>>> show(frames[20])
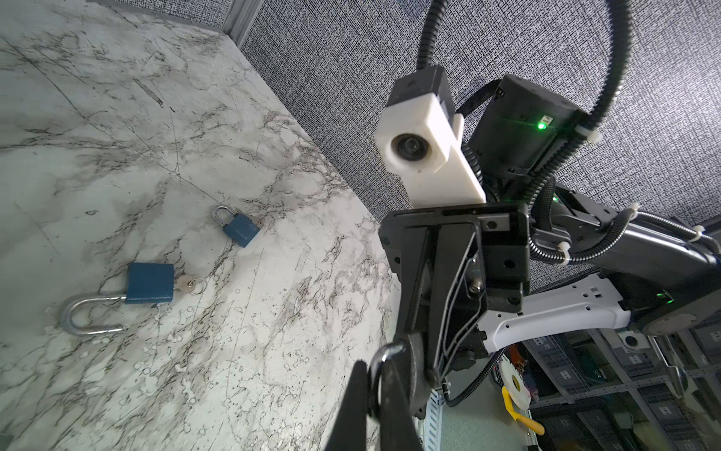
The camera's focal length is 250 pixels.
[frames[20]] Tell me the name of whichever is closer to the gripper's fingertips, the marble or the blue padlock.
blue padlock

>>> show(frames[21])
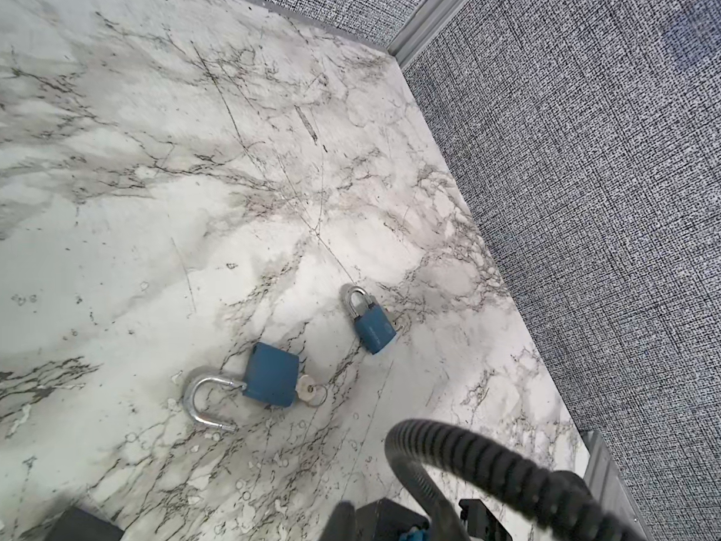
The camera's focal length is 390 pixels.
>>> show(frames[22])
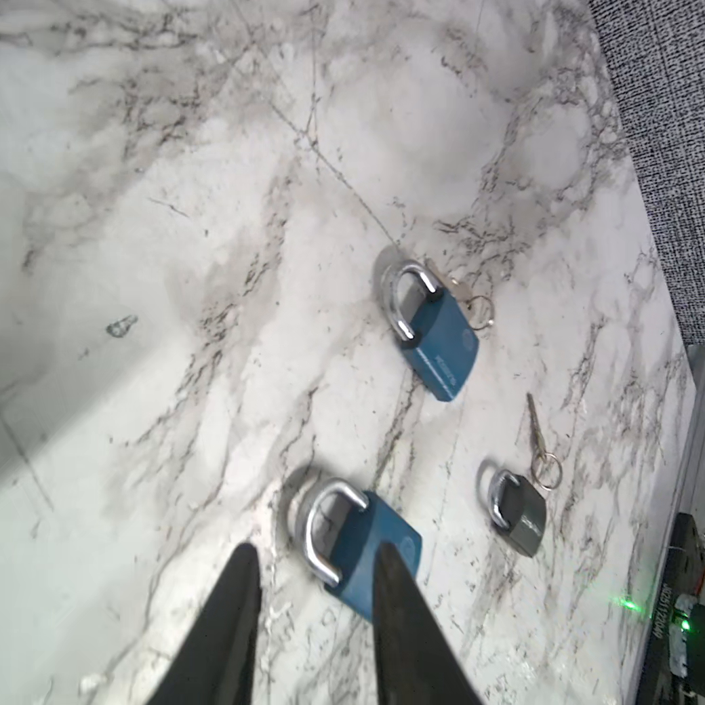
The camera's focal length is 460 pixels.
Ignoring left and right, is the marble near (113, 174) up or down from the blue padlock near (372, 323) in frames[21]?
up

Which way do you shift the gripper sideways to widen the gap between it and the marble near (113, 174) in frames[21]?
right

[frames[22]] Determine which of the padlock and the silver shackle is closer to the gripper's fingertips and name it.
padlock

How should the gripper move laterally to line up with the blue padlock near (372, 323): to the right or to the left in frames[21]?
left

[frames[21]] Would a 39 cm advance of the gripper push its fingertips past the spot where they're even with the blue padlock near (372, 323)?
Yes.

